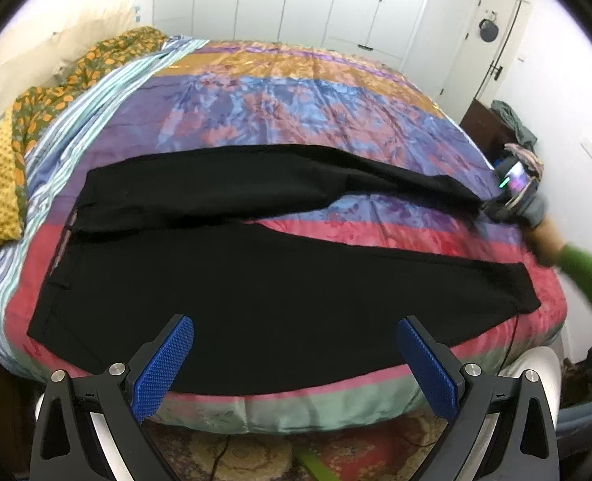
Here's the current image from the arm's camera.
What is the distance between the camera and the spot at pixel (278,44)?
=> 109.7 centimeters
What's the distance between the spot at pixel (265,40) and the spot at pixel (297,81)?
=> 148.9 centimeters
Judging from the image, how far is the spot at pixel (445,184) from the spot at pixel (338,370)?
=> 45.5 centimeters
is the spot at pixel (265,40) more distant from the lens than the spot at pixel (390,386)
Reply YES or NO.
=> YES
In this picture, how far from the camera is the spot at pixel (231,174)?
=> 39.0 centimeters
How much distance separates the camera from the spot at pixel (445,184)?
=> 46.5 centimeters
